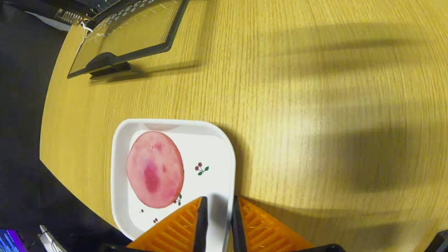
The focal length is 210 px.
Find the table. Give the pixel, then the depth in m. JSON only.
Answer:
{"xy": [351, 43], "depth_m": 0.120}

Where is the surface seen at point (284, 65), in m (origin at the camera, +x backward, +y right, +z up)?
(-0.145, 0.046, 0.052)

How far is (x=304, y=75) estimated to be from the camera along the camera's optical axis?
0.137 m

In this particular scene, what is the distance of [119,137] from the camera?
0.200 meters

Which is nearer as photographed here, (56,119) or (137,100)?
(137,100)

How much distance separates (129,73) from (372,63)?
10.16 inches

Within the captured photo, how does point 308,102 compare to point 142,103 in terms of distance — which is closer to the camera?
point 308,102

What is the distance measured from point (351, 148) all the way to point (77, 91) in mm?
457

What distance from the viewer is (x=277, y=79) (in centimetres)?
14.7

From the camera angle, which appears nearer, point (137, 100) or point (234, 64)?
point (234, 64)

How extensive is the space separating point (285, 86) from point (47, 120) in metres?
0.701

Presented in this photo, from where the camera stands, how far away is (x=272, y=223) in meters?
0.106

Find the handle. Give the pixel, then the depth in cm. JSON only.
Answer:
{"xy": [107, 65], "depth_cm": 18.8}

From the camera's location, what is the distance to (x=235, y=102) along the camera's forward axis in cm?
16.2

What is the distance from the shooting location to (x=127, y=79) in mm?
239

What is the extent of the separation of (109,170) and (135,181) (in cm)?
7.6

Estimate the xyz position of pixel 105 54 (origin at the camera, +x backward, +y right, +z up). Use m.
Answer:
(-0.199, -0.139, 0.095)

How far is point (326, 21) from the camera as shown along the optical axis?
0.424ft

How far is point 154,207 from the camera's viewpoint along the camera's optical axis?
0.179 meters

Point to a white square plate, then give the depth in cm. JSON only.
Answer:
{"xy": [206, 150], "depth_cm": 16.5}
